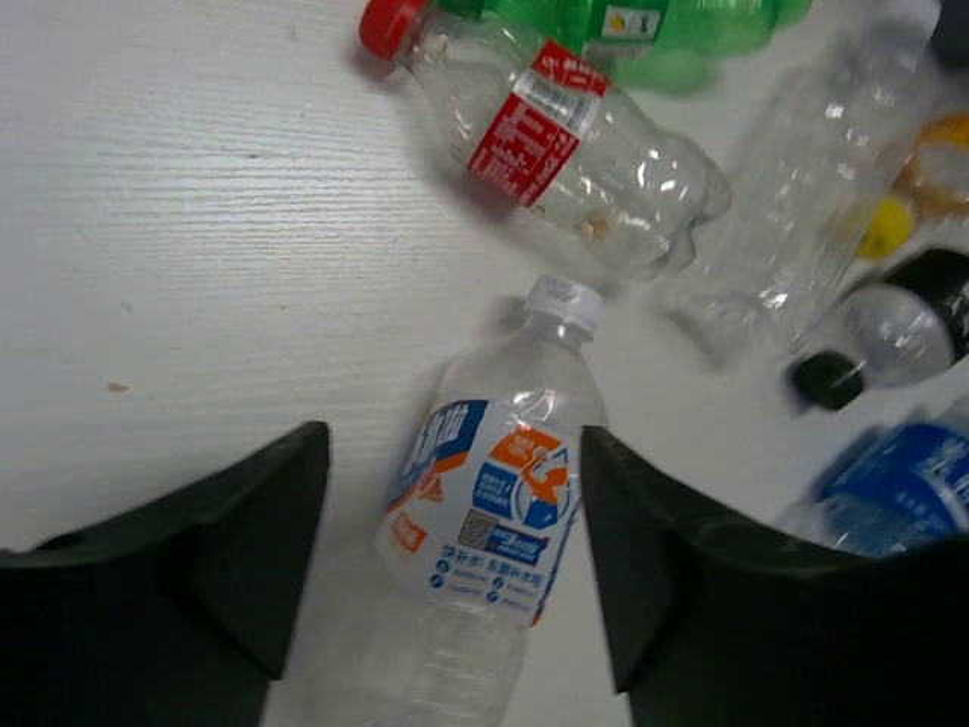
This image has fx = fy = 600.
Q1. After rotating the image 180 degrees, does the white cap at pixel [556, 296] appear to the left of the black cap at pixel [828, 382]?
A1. no

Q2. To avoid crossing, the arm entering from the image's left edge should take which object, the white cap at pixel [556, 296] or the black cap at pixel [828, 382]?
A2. the white cap

